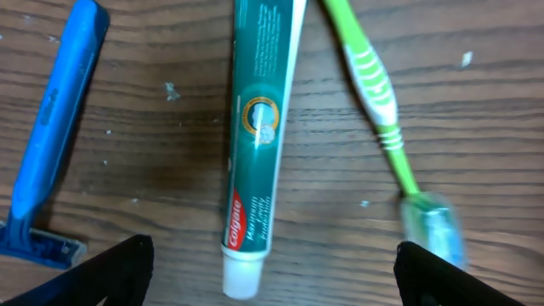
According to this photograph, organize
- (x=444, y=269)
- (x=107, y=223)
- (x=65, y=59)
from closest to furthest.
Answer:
1. (x=444, y=269)
2. (x=65, y=59)
3. (x=107, y=223)

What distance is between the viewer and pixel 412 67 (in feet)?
0.420

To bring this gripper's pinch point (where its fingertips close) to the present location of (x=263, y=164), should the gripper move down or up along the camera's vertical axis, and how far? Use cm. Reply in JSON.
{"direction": "up", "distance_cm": 3.0}

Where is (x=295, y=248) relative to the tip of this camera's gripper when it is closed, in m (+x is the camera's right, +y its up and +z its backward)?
(0.012, -0.013, -0.041)

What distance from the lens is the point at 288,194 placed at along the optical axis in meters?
0.133

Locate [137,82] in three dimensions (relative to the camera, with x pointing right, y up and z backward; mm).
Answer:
(-61, 32, -123)

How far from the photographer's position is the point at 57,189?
4.99 inches

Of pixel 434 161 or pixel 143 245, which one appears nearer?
pixel 143 245

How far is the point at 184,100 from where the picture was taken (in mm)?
125

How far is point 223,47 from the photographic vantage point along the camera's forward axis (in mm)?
123

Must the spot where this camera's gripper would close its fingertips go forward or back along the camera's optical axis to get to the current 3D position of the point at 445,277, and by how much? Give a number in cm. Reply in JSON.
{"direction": "back", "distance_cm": 2.6}

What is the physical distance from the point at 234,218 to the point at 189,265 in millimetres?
45

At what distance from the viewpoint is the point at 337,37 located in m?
0.125

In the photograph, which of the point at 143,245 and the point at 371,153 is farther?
the point at 371,153

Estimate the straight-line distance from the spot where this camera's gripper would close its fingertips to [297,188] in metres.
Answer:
0.043

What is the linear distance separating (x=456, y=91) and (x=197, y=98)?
4.79 inches

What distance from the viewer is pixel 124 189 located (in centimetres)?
12.8

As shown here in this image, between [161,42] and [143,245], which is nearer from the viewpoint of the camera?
[143,245]

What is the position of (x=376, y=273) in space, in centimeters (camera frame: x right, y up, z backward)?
(5.3, -6.1, -14.0)

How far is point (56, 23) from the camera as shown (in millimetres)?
118

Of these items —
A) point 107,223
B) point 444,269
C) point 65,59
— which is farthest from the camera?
point 107,223

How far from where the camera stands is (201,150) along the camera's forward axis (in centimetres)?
12.8

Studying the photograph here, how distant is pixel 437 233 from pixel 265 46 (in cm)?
10.6

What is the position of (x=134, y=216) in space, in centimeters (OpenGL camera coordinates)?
(-6.6, -3.0, -13.0)

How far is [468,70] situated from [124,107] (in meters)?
0.161

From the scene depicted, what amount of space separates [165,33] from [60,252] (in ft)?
0.356

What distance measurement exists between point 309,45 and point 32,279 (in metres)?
0.172
